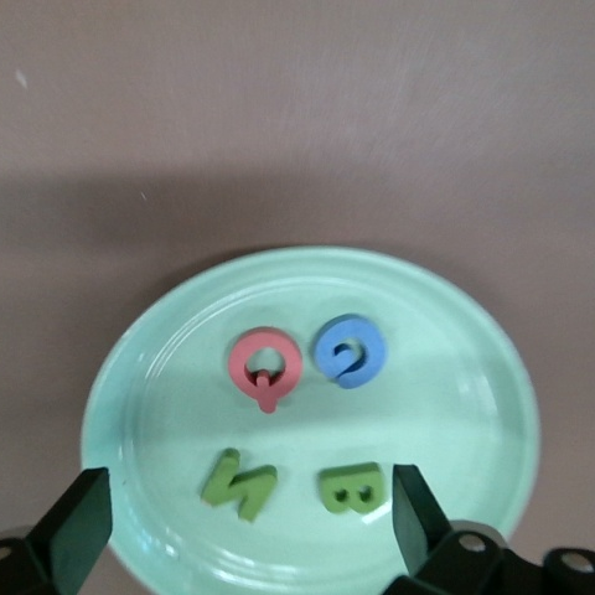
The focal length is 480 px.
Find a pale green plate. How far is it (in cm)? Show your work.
Pixel: (441, 371)
Endpoints: (83, 421), (538, 421)
Apparent span = 538 - 83 = 455 px
Real span ≈ 19.2 cm
Depth = focal length × real span / apparent span = 480 × 19.2 / 455 = 20.3 cm
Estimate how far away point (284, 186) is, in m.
0.198
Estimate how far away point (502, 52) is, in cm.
18.6
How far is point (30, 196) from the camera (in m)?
0.198
